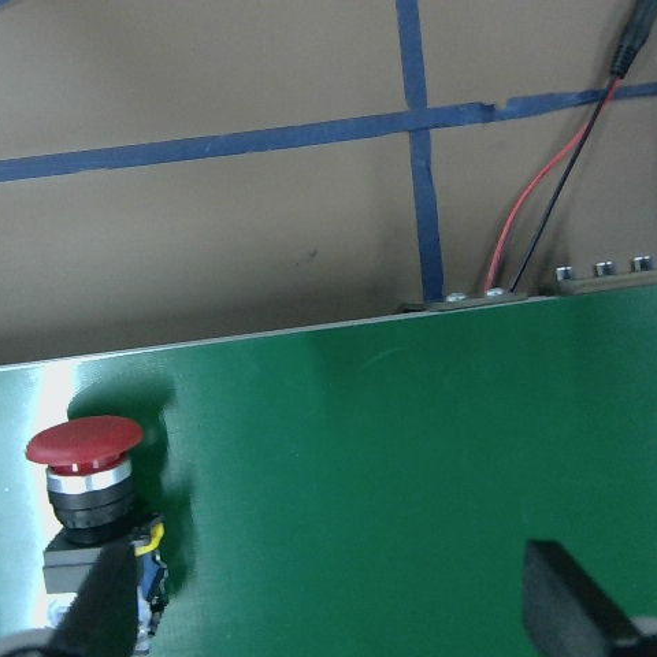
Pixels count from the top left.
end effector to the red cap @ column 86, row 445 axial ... 0.063 metres.
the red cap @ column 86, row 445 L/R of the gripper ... Left.
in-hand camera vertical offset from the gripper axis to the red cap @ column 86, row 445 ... 0.010 metres up.
